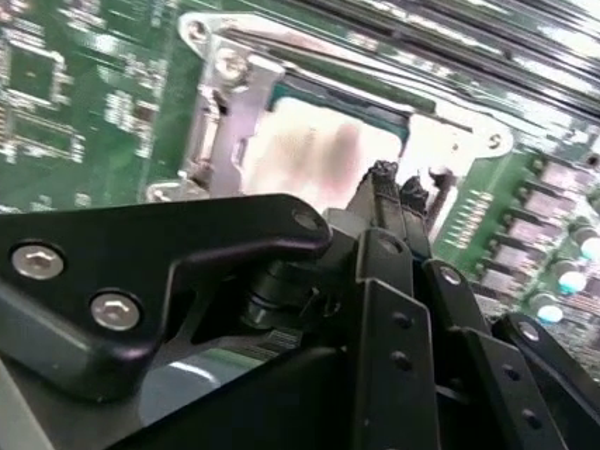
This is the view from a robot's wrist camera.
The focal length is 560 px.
Question: How much distance separates the camera from the cover at (211,121)?
Answer: 0.170 metres.

Question: Has the cpu at (304,149) got more than 0.08 metres of space between it and the camera? (Y/N)
Answer: Y.

Question: Need the farther of the spot at (68,294) and the spot at (531,75) from the camera.
Answer: The spot at (531,75).

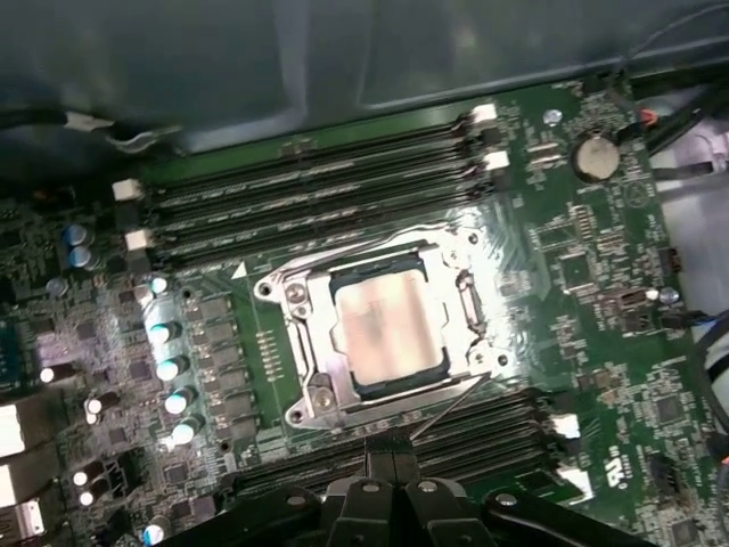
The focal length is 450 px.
Question: How much distance separates the camera from the silvery cpu cover at (306,362)?
Answer: 0.191 metres.

Question: Has the spot at (647,293) got more than 0.12 metres of space between it and the camera? (Y/N)
Answer: Y.

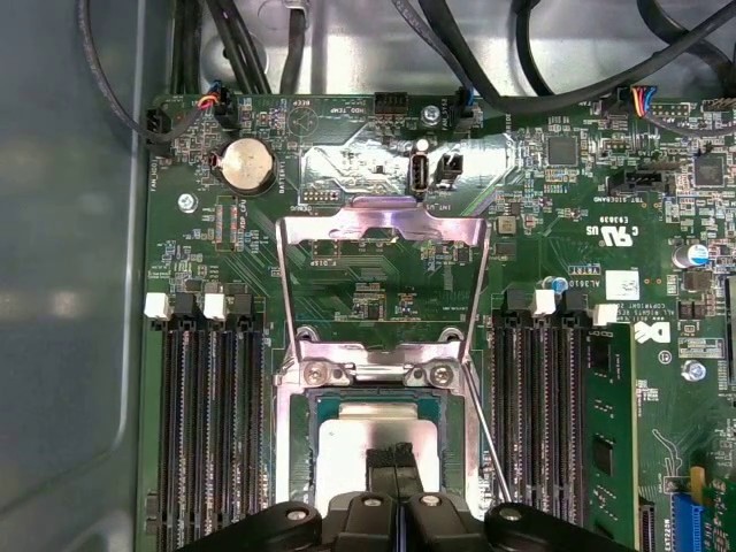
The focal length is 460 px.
Question: How much distance separates the camera from the thin locking lever at (487,432)?
Answer: 0.170 metres.

Question: Has the spot at (123,418) got more than 0.067 metres of space between it and the camera? (Y/N)
Answer: Y.

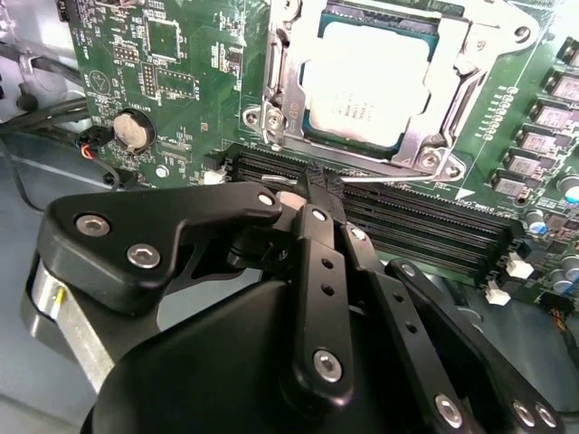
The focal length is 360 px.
Question: How much distance separates the camera from the spot at (424,348)?
Answer: 0.079 metres.

Question: Has the cpu cover at (291,101) got more than 0.07 metres of space between it and the camera? (Y/N)
Answer: Y.

